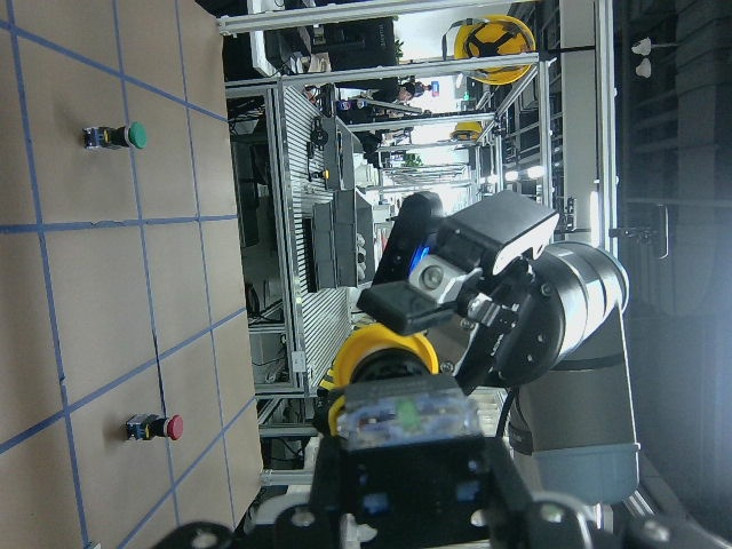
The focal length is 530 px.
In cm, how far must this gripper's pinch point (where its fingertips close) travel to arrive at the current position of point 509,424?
29.5

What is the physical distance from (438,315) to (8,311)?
23.91 inches

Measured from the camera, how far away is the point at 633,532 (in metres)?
0.10

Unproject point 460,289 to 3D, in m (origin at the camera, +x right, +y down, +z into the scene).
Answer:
(0.035, 0.005, 0.204)

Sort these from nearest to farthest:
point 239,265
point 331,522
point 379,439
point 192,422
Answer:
point 331,522 → point 379,439 → point 192,422 → point 239,265

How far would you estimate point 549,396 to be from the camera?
393 millimetres

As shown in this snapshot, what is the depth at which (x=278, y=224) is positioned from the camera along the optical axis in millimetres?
1961

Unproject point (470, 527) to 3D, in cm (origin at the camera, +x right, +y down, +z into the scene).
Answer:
(2.7, 6.6, 13.9)

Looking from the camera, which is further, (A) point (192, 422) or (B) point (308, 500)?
(A) point (192, 422)

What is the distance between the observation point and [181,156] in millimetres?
1070

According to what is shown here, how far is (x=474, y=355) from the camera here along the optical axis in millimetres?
252

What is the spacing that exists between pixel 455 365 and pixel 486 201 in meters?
0.07

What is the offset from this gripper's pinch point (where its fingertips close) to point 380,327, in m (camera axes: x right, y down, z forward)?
(-0.008, -0.039, 0.036)

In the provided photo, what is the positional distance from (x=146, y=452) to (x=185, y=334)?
9.65 inches

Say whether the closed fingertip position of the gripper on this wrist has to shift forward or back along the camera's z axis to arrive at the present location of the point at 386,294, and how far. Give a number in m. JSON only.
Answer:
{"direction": "forward", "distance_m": 0.024}

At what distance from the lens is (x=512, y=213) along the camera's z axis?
22.5cm

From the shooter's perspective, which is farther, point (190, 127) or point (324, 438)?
point (190, 127)

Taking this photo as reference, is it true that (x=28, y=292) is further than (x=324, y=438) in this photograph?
Yes

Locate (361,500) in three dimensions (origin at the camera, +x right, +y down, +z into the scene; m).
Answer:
(-0.002, 0.058, 0.139)

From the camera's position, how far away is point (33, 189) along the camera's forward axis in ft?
2.16

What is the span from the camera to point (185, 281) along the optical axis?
41.85 inches

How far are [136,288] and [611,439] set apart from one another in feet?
2.47

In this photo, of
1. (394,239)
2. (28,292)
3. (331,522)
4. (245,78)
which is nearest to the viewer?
(331,522)

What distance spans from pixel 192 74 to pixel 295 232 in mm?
910

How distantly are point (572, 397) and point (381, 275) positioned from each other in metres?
0.17

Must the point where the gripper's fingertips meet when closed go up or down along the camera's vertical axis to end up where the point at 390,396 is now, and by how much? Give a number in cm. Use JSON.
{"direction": "up", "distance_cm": 2.1}

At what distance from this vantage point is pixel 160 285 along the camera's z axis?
961mm
